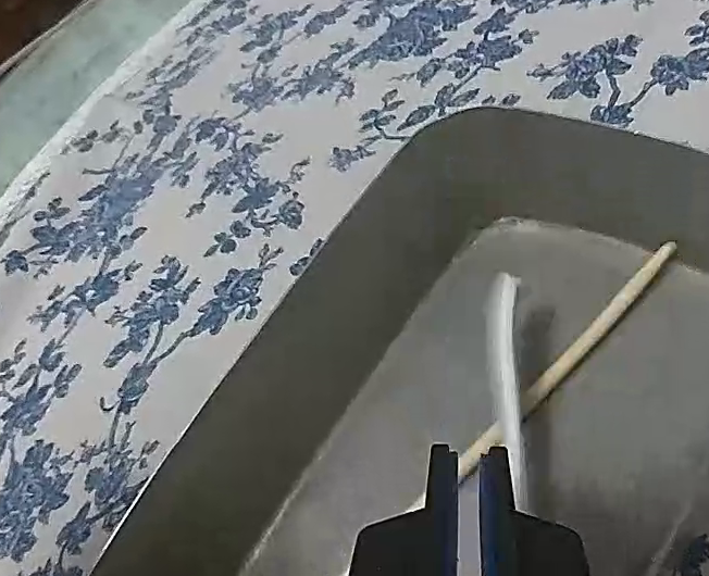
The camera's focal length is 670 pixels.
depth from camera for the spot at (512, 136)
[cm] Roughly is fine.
21 cm
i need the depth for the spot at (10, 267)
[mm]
387 mm
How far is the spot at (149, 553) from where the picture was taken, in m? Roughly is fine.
0.18 m
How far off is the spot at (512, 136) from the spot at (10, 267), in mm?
327 mm
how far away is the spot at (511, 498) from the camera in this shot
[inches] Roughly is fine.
4 in
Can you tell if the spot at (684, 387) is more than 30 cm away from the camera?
no
